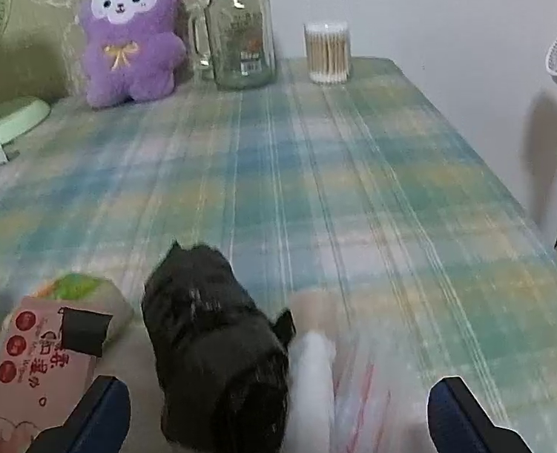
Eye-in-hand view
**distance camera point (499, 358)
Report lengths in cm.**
It's 19.7 centimetres away.

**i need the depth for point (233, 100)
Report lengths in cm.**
Estimated at 52.3 centimetres.

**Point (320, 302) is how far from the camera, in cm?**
Its depth is about 19.1 centimetres.

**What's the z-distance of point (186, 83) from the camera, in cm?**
61.3 centimetres, roughly.

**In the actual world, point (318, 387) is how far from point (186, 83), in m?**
I get 0.547 metres.

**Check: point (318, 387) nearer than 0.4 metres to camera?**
yes

